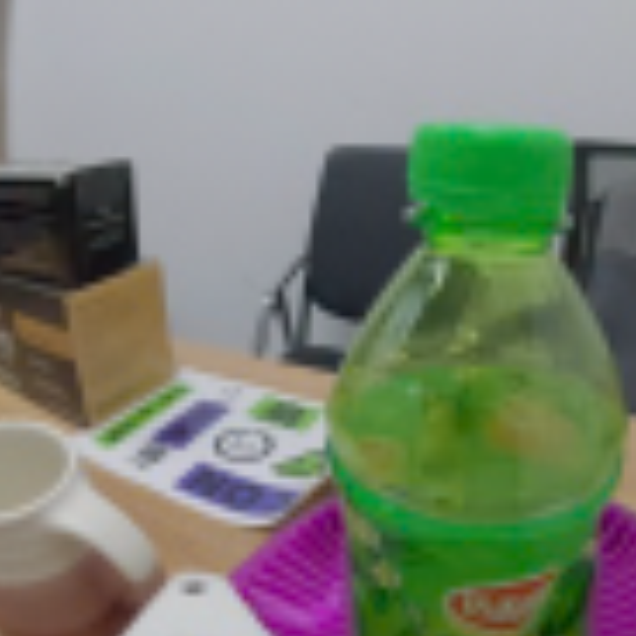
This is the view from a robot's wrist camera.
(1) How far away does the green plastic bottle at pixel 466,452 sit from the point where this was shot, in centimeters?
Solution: ~8.6 cm
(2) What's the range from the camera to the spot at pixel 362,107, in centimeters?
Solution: ~151.2 cm
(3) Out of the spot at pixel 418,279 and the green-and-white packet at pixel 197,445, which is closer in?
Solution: the spot at pixel 418,279
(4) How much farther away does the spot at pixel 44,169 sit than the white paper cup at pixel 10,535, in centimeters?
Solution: ~17.3 cm
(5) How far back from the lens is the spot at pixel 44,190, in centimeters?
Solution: ~34.5 cm
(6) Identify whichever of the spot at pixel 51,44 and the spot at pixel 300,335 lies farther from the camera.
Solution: the spot at pixel 51,44
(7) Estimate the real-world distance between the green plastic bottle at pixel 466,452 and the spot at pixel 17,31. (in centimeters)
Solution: ~259.0 cm
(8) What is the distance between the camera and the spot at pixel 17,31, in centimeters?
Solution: ~202.2 cm
